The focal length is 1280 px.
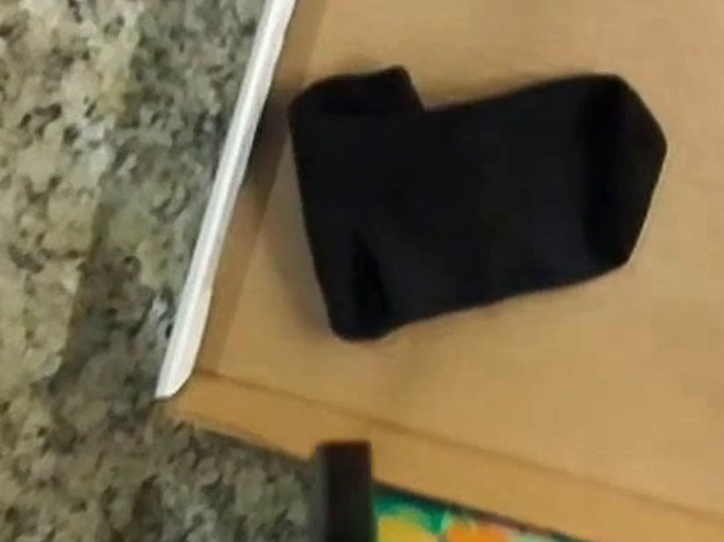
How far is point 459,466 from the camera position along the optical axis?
524 mm

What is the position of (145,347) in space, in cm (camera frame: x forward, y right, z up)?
(53.0, -8.9, -3.2)

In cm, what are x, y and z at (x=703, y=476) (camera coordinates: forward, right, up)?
(54.3, 14.7, -8.9)

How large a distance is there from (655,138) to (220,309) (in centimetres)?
18.3

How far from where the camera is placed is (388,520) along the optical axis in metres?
0.497

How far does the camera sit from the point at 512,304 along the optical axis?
0.524m

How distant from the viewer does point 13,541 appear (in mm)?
549

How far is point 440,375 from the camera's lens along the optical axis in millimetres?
531

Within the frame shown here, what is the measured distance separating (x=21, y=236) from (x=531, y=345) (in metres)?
0.211

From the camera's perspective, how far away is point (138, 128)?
0.507 meters

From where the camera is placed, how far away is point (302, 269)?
51.9 centimetres

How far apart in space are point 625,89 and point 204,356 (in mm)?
196

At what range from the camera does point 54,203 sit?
0.514 m

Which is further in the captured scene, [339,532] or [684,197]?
[684,197]

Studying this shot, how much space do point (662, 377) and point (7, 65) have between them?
29.0cm

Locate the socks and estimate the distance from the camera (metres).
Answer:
(484,201), 0.499 metres

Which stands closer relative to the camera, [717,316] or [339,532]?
[339,532]

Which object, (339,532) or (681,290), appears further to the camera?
(681,290)
